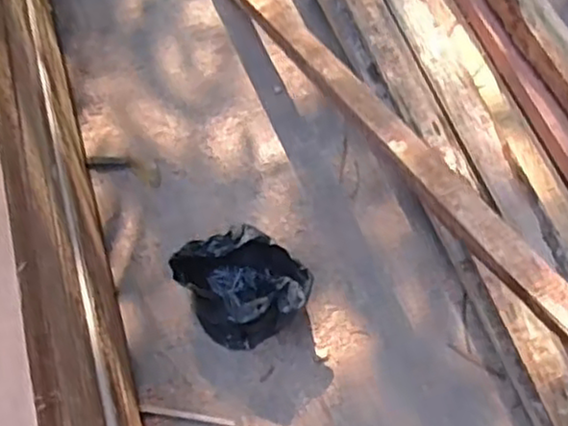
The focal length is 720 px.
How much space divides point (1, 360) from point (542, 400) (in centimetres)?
64.8

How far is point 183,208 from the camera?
1.20 meters

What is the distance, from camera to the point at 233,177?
121.4 centimetres

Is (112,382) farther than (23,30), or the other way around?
(23,30)

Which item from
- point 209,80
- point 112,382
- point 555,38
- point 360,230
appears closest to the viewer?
point 112,382

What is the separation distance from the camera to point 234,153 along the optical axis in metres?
1.23

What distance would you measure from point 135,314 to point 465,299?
0.51 meters

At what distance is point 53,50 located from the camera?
1.18 m

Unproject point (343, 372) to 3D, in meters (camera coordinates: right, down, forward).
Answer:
(0.088, 0.235, 1.051)

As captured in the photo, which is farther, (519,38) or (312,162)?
(312,162)

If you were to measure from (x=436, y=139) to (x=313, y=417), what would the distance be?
446 millimetres

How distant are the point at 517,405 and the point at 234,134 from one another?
2.085 feet

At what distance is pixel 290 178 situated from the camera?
120.7 centimetres

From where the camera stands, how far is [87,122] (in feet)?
4.20

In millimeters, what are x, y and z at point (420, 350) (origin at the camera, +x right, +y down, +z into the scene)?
(201, 202, 1046)

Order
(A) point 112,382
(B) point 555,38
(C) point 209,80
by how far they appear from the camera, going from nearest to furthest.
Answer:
(A) point 112,382 < (B) point 555,38 < (C) point 209,80

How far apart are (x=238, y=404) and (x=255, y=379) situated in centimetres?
4.2

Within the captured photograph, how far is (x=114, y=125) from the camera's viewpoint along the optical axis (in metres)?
1.27

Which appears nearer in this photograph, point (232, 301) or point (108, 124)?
point (232, 301)

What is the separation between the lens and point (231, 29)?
1.33 metres

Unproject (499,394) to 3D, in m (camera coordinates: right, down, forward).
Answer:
(0.305, 0.258, 1.003)

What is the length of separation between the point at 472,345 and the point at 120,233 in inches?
23.02

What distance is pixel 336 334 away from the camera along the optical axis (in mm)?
1074
